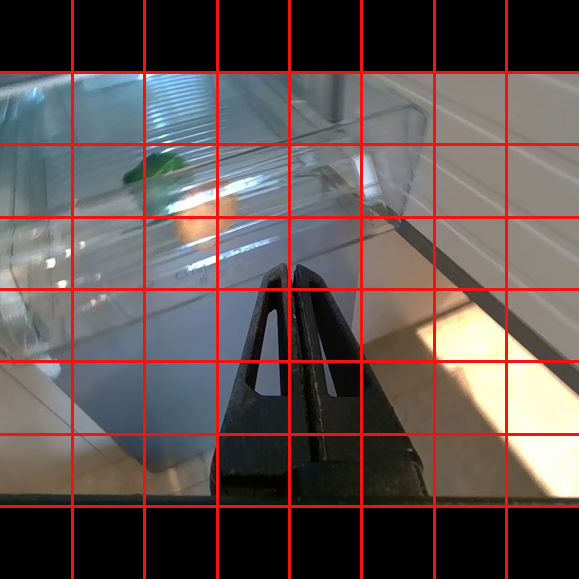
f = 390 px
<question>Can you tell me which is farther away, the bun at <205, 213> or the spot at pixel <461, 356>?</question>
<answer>The spot at pixel <461, 356></answer>
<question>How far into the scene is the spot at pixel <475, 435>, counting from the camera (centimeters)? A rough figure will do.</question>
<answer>Approximately 107 cm</answer>
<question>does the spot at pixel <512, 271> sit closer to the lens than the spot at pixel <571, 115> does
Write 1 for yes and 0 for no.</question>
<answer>0</answer>
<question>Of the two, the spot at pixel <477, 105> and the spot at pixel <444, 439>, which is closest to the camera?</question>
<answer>The spot at pixel <477, 105></answer>
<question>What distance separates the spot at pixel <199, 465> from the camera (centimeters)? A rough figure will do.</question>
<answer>Approximately 111 cm</answer>
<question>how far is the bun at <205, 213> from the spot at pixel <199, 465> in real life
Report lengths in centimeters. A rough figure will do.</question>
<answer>Approximately 95 cm</answer>
